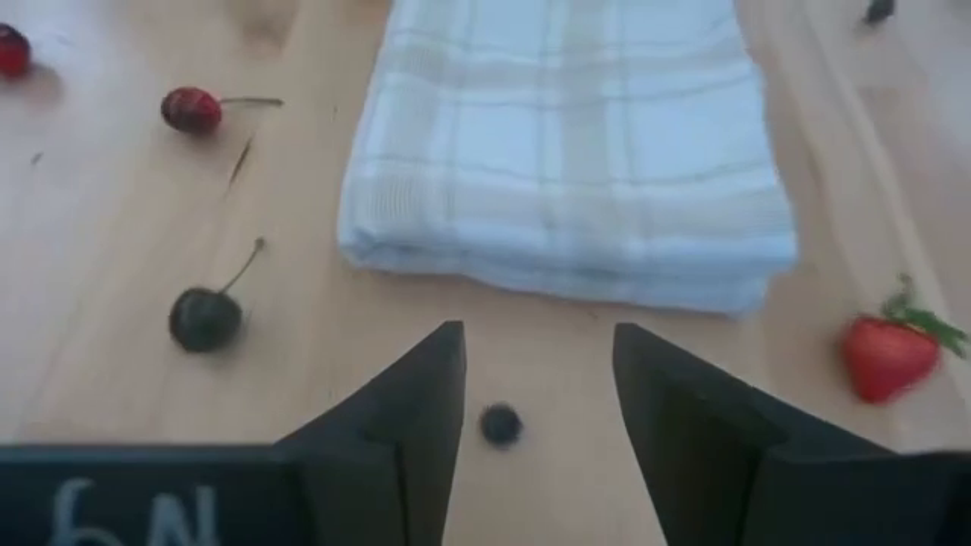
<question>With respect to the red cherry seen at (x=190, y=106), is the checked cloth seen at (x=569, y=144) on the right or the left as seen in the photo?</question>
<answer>right</answer>
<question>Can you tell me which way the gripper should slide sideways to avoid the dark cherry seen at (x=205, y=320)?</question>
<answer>right</answer>
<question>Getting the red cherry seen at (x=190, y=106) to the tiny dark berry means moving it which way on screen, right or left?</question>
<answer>right</answer>
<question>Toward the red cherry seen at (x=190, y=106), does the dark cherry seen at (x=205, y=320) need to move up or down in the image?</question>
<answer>up</answer>
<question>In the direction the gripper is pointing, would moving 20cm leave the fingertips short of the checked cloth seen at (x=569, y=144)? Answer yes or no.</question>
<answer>No</answer>
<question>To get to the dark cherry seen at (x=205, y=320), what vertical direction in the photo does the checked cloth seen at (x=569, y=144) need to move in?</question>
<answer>down</answer>
